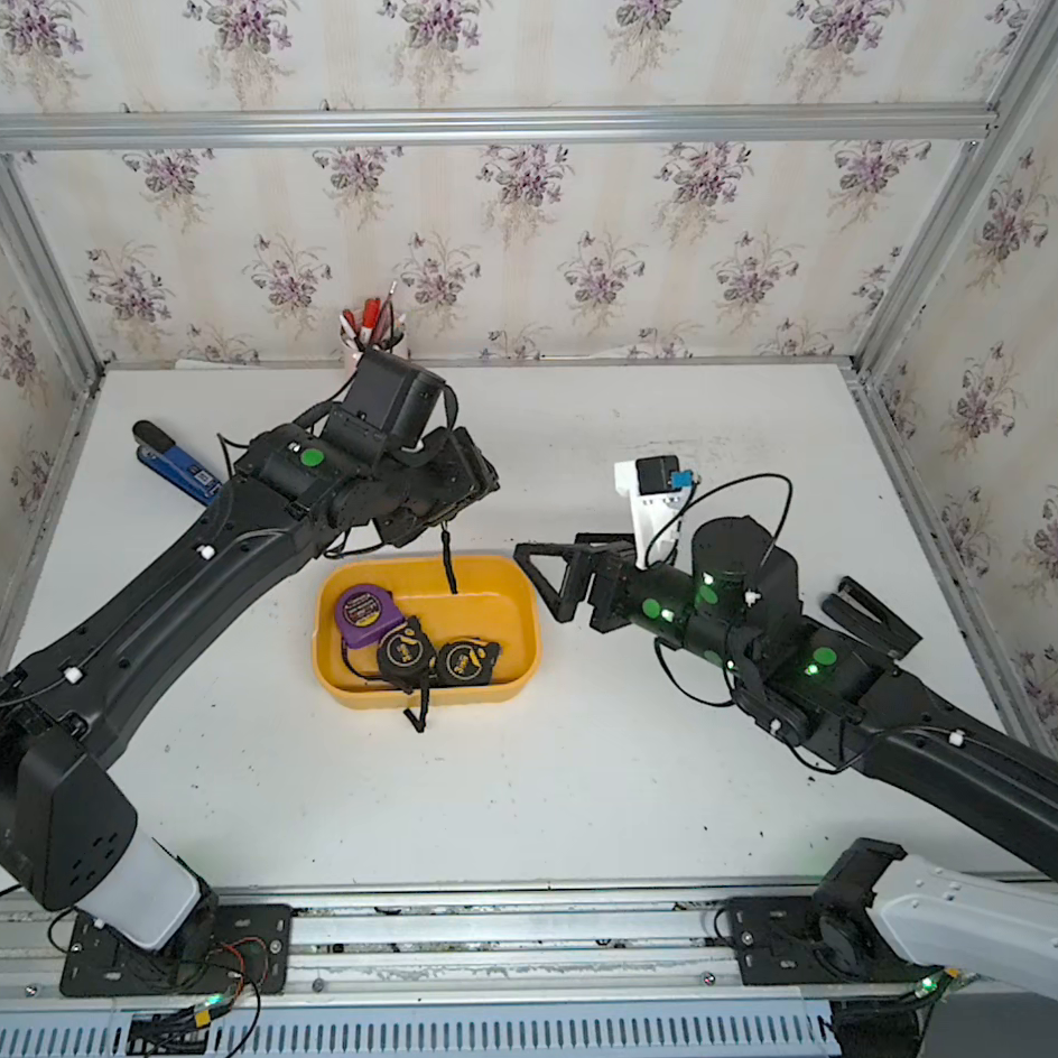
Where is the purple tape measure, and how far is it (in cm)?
(362, 611), 93.4 cm
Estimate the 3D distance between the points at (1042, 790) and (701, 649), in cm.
22.2
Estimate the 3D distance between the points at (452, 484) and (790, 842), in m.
0.51
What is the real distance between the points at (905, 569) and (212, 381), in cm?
98.9
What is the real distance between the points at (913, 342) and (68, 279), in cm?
120.9
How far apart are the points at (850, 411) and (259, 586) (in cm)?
98.3
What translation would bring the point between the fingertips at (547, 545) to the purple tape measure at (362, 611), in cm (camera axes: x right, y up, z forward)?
-19.0, -9.9, 18.4
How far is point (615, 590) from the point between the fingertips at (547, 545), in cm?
10.8
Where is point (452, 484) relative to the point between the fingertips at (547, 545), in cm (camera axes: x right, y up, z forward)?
-8.7, 5.9, -6.1
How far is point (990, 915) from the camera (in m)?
0.56
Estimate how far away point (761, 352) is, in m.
1.27
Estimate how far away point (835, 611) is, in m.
0.96
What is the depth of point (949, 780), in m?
0.50
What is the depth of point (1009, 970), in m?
0.54
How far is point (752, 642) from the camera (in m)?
0.60
